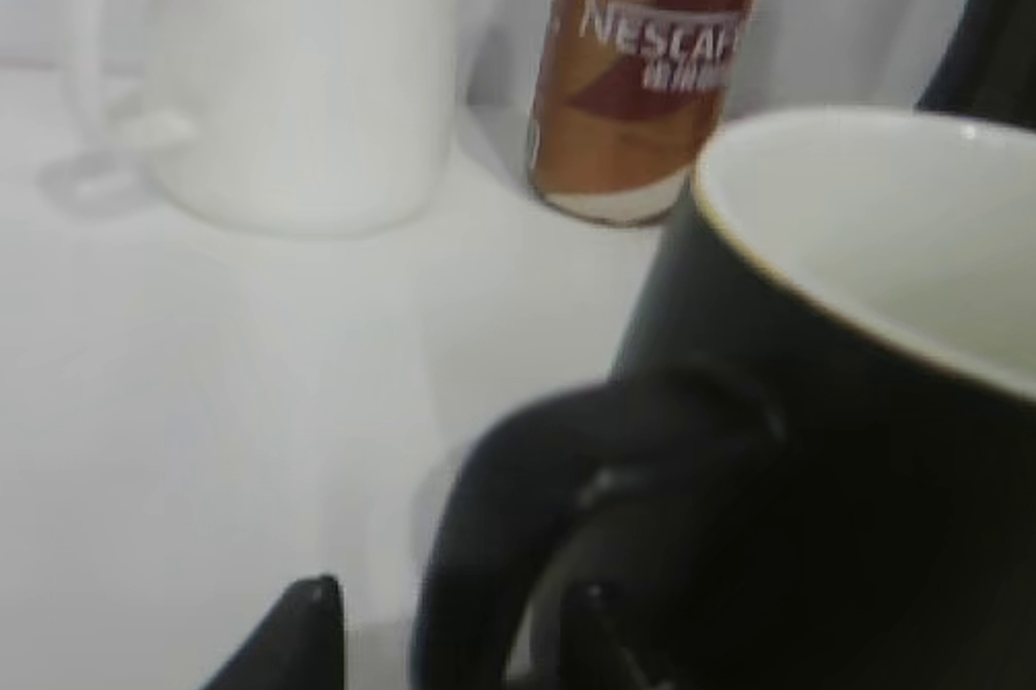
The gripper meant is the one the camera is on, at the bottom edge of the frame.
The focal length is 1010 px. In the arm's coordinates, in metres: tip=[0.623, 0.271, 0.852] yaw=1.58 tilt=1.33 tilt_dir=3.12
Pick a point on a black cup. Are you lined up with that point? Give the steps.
Black cup: pixel (820, 483)
Spot straight below the gripper: (451, 681)
Gap right in the image ≈ 0.030 m
Gap up in the image ≈ -0.002 m
Image right, in the arm's axes = (cos(yaw), sin(yaw)) = (cos(1.58), sin(1.58)) = (-0.009, 1.000)
Image up, in the arm's axes = (-sin(yaw), cos(yaw)) = (-1.000, -0.009)
Move = gap right × image right + gap up × image up = 0.030 × (-0.009, 1.000) + (-0.002) × (-1.000, -0.009) = (0.002, 0.030) m
Goal = tip + move = (0.623, 0.271) + (0.002, 0.030) = (0.625, 0.301) m
Length of the move = √(0.002² + 0.030²) = 0.030 m
Lined up (within 0.02 m)? 0.030 ≥ 0.02, so no
